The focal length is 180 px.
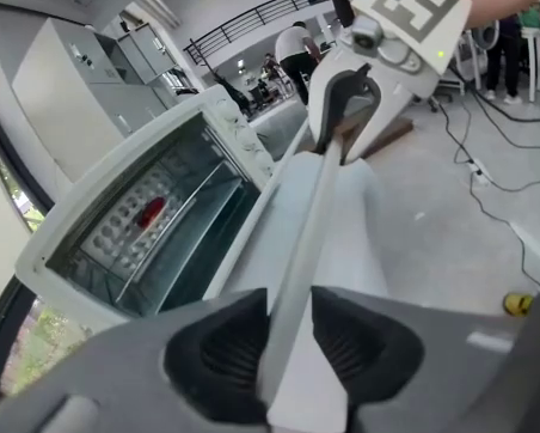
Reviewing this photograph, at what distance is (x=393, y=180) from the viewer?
111.6cm

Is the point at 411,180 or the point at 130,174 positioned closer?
the point at 130,174

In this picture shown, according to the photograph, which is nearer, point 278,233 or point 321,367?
point 321,367

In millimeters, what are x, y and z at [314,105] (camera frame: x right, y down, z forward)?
(46, -116, 165)

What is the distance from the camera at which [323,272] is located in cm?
23.1

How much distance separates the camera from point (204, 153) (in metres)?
0.348

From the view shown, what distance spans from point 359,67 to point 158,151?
29.7 cm

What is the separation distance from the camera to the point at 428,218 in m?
0.804

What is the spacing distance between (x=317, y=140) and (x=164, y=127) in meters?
0.208

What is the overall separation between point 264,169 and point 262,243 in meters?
0.155

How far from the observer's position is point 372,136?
146mm

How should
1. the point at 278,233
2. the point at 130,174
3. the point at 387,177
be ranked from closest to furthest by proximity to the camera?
the point at 130,174 < the point at 278,233 < the point at 387,177

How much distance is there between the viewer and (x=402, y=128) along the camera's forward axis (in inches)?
50.77

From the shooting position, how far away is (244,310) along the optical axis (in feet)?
0.254

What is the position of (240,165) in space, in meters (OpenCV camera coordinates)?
(-0.058, -0.100, 0.346)

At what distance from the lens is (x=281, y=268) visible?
0.282 m

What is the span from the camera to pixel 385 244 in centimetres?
92.1

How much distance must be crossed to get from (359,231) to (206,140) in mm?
312

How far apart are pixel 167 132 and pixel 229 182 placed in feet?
0.581

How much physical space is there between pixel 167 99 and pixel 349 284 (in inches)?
57.90

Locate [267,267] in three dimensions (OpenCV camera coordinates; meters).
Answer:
(-0.005, 0.085, 0.299)

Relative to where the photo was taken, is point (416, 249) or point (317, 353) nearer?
point (317, 353)

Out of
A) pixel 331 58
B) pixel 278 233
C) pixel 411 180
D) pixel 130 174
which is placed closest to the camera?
pixel 331 58
